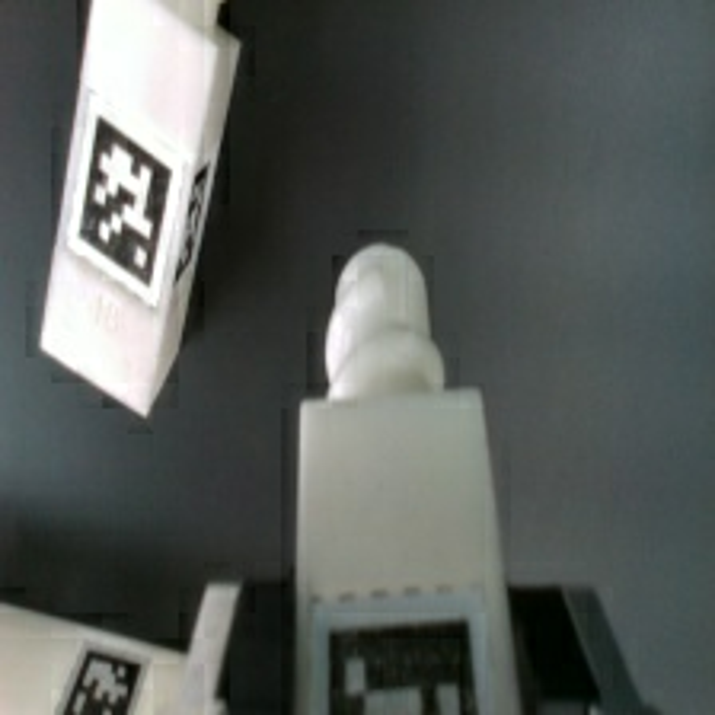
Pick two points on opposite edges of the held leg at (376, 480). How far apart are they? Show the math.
Real size ~ 2.8 cm
Edges: (301, 480), (493, 480)
Size in the image = 493 - 301 = 192 px
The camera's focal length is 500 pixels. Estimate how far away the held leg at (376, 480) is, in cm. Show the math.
Depth = focal length * real size / size in the image = 500 * 2.8 / 192 = 7.3 cm
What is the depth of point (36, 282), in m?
0.165
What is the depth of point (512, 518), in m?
0.191
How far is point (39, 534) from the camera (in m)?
0.182
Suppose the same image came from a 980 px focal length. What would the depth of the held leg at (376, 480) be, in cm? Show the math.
Depth = focal length * real size / size in the image = 980 * 2.8 / 192 = 14.3 cm
